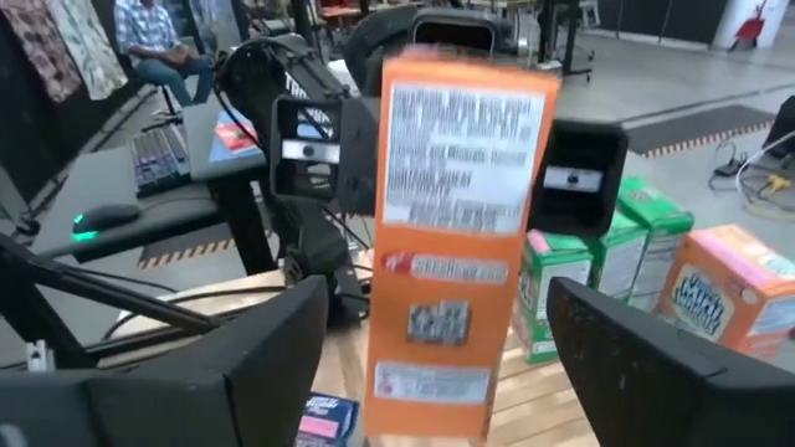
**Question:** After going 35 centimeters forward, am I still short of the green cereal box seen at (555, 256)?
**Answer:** No.

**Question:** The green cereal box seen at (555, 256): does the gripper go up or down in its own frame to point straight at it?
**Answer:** Down.

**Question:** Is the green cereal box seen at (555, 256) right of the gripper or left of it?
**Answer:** Right.

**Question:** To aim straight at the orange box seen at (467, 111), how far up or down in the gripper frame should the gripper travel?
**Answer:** Up 4.8 centimeters.

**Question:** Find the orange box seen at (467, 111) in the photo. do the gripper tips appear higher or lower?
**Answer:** Lower.

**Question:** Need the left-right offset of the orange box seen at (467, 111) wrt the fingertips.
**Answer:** Right 0.5 centimeters.

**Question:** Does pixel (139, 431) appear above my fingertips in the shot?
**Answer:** No.

